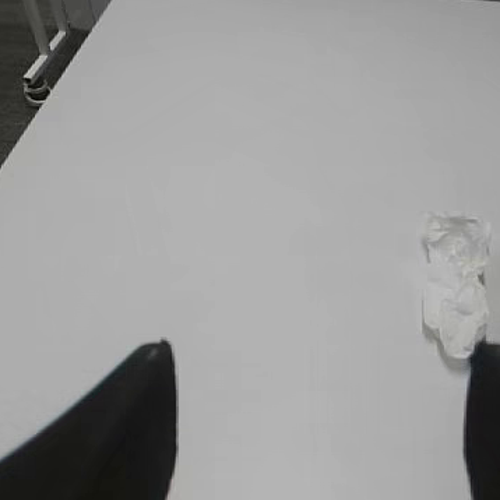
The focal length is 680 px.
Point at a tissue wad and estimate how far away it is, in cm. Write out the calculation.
Position in the image: (457, 285)
Endpoints: (423, 288), (485, 288)
Size in pixels = 485 - 423 = 62 px
True size: about 3.7 cm
Depth = focal length * true size / size in pixels = 680 * 3.7 / 62 = 40.6 cm
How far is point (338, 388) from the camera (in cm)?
39.2
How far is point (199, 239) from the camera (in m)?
0.465
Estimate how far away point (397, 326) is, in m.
0.421
